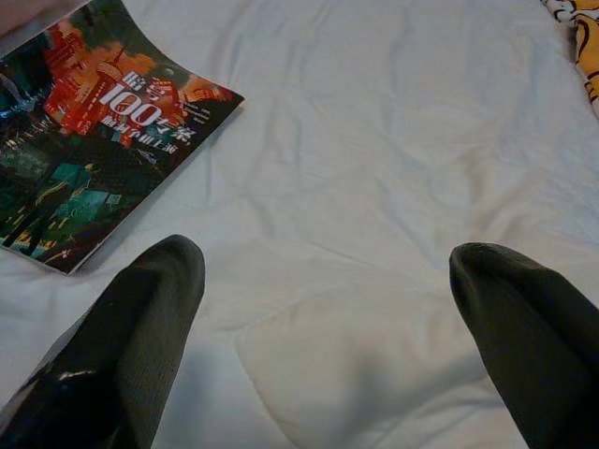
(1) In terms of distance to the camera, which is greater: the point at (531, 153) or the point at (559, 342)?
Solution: point at (531, 153)
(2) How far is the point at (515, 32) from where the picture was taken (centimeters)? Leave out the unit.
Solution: 55.9
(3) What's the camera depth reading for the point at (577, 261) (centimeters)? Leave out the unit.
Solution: 30.1
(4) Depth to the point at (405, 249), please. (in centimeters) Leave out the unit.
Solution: 28.0
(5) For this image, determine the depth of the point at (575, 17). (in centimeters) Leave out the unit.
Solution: 61.7
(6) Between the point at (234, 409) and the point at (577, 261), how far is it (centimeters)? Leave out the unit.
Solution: 28.4
